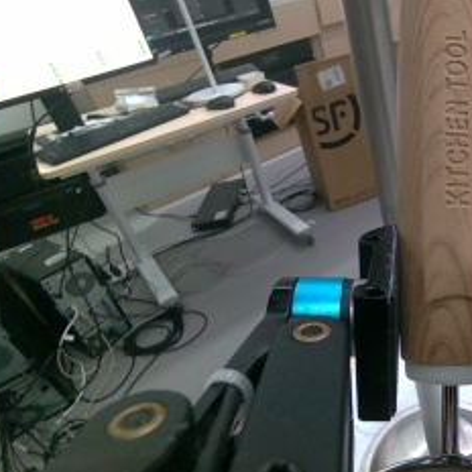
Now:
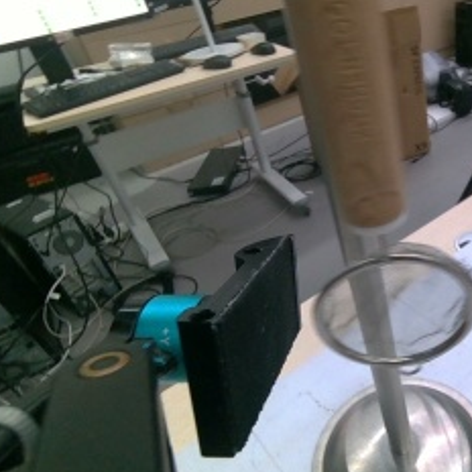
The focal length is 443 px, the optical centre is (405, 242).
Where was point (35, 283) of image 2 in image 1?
[46, 326]
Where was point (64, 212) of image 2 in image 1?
[75, 254]
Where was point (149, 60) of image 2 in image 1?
[154, 103]
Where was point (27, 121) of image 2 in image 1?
[41, 168]
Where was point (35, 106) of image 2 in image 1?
[48, 154]
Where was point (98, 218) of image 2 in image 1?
[105, 257]
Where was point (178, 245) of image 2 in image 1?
[184, 280]
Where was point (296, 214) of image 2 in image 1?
[299, 244]
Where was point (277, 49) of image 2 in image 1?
[277, 88]
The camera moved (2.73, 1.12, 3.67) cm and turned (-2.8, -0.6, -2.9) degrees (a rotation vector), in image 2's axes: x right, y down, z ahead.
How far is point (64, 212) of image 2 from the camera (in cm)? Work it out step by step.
Same point in image 1: (75, 254)
Lens distortion: small
With the camera's turn undone = (75, 254) rotated by (2.8, 0.6, 2.9) degrees = (82, 216)
Parallax in x = 82 - 64 = 18 px
Pixels from centre = 82 - 405 = -323 px
Depth = (focal length * move right - pixels from centre * move ahead) / parallax = (443 * 2.73 - (-323) * 3.67) / 18 = (1209.39 - (-1185.41)) / 18 = 2394.8 / 18 = 133.0 cm
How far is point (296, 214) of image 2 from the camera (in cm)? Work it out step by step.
Same point in image 1: (299, 244)
Lens distortion: small
With the camera's turn undone = (299, 244) rotated by (2.8, 0.6, 2.9) degrees = (304, 217)
Parallax in x = 304 - 296 = 8 px, too small to triangulate
Depth by eye ~ 179.9 cm
